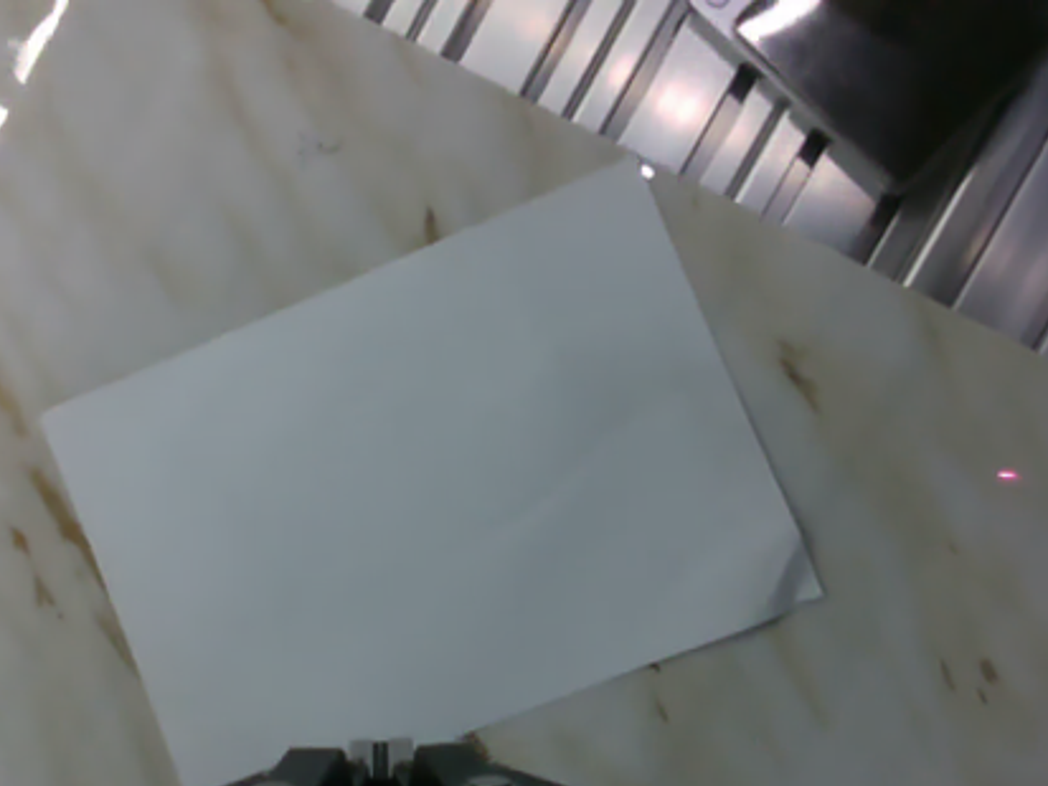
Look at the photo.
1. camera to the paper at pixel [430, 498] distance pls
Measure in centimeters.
around 51.5 cm
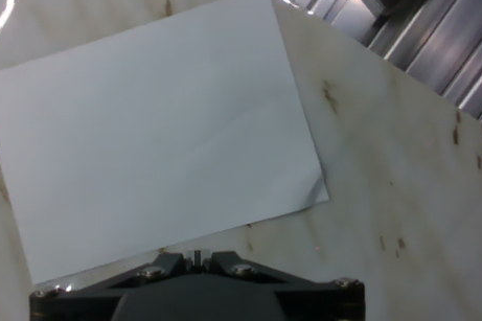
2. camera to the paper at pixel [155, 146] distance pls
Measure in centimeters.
around 45.3 cm
